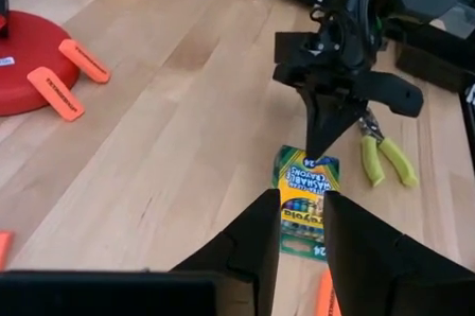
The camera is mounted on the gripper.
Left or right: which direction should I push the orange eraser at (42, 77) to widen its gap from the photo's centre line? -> Left
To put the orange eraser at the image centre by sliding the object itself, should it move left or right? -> Right
